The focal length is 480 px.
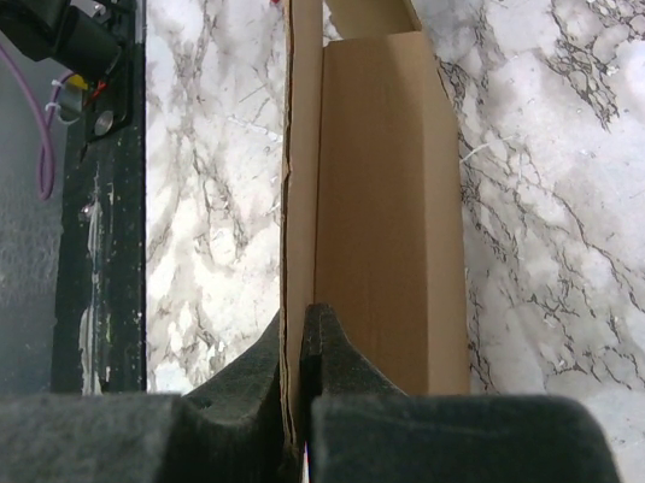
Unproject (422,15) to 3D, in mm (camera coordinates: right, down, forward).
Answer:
(75, -169, 356)

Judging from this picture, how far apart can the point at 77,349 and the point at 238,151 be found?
0.805 ft

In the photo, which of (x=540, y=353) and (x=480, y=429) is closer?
(x=480, y=429)

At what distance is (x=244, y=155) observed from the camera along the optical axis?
41.1 cm

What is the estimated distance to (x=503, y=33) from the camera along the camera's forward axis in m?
0.32

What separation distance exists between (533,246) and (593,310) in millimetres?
47

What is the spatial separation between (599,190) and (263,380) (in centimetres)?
24.6

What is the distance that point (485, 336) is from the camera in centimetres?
27.0

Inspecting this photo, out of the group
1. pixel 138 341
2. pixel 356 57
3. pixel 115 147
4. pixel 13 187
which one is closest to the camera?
pixel 356 57

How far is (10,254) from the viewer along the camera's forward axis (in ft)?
1.86

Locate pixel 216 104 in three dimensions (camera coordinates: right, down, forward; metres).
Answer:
(-0.100, -0.129, 0.450)

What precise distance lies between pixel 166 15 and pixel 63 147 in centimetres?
20.0

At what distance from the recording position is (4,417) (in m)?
0.03

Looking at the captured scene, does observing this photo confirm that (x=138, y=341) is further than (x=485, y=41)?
Yes

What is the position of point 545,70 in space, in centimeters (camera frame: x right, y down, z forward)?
(14.0, -10.7, 29.6)

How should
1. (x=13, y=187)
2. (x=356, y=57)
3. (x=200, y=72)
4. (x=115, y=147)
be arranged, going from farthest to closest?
1. (x=13, y=187)
2. (x=115, y=147)
3. (x=200, y=72)
4. (x=356, y=57)

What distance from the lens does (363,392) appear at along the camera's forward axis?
79 mm

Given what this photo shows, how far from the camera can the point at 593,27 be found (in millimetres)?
288

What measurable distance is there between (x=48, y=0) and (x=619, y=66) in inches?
19.36

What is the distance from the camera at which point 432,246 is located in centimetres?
21.3

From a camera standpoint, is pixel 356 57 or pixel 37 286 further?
pixel 37 286

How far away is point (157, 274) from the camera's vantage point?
1.394 feet
